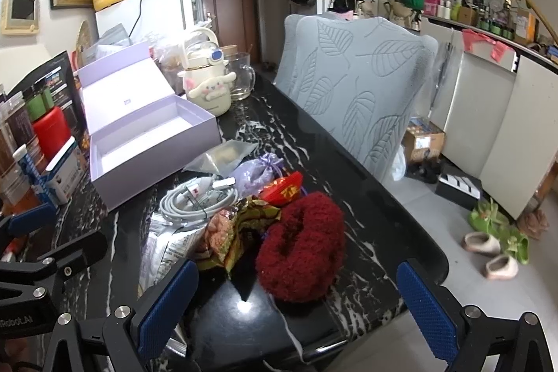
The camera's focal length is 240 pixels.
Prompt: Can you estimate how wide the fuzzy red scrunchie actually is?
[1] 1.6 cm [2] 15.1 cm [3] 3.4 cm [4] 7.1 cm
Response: [4]

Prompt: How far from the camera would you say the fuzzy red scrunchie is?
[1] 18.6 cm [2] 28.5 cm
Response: [1]

